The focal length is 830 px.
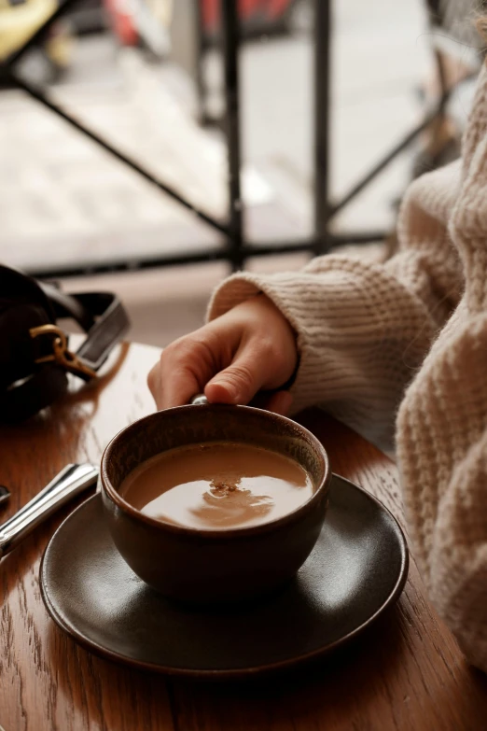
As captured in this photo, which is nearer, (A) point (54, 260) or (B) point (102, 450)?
(B) point (102, 450)

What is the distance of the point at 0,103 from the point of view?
244cm

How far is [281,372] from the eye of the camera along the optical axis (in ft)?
2.25

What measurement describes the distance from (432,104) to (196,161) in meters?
0.70

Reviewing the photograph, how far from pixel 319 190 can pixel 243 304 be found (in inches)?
65.2

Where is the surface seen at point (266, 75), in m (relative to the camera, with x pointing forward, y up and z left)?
(2.25, 0.78, -0.06)

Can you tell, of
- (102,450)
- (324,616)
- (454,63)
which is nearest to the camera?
(324,616)

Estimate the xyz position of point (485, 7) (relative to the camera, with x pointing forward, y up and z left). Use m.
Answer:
(0.56, 0.24, -0.16)

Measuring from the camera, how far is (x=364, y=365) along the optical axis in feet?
2.49

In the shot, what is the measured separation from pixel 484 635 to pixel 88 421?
1.33ft

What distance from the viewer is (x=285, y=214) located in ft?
8.50

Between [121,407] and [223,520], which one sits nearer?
[223,520]

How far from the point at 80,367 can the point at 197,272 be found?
1755mm

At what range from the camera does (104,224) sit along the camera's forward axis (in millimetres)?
2531

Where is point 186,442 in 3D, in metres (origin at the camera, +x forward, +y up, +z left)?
(0.54, -0.05, 0.04)

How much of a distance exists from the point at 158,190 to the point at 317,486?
1.77 m

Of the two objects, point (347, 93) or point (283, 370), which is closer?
point (283, 370)

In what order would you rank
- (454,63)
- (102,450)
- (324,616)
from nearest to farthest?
1. (324,616)
2. (102,450)
3. (454,63)

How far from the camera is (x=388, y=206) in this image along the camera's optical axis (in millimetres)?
2615

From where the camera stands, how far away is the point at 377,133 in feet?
8.27

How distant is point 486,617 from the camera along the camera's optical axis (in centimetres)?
41

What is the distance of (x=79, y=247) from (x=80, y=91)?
1.48 ft

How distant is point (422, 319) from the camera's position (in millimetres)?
758
